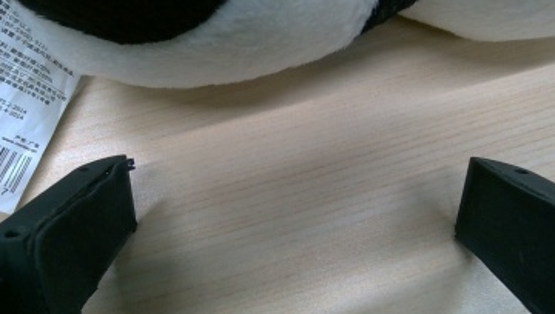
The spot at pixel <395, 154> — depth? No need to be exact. 0.11m
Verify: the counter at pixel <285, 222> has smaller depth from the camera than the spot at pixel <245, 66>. No
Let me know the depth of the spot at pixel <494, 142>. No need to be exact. 0.11m
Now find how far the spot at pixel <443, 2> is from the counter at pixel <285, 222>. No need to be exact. 0.08m
